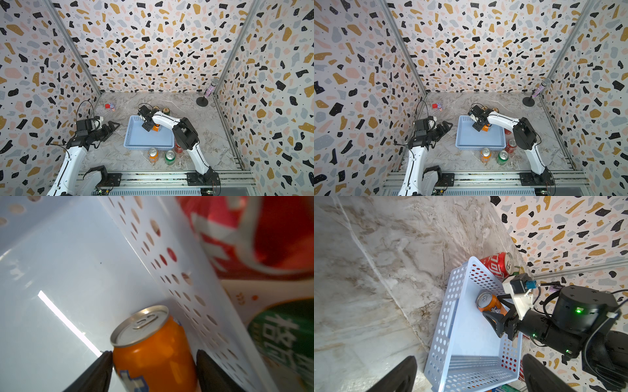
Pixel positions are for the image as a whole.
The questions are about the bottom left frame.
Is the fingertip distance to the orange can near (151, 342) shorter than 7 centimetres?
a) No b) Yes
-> b
